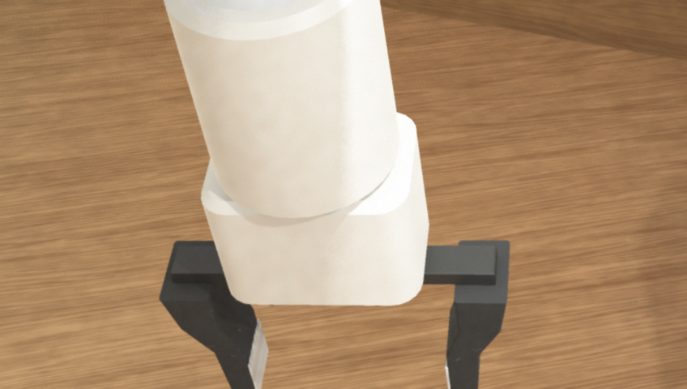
distance camera point (247, 9)
A. 125.6 centimetres B. 33.5 centimetres C. 64.9 centimetres
=> B
Tell me how far into the scene point (329, 322) sits, measured from the camera.
A. 54.2 centimetres B. 111.5 centimetres C. 473.0 centimetres D. 229.7 centimetres
=> D
Tell me which of point (232, 211) and point (194, 182) is more distant from the lens.
A. point (232, 211) B. point (194, 182)
=> B
What is the depth value of point (381, 35)?
A. 36.0 centimetres B. 123.5 centimetres C. 66.7 centimetres D. 228.6 centimetres
=> A
How far apart are point (194, 182) and point (329, 322) in real space, point to point?
A. 60.0 centimetres B. 29.1 centimetres
=> A
Compute the depth difference, point (183, 117) minus point (258, 296).
A. 468.0 centimetres B. 83.8 centimetres C. 148.7 centimetres D. 263.8 centimetres
=> D
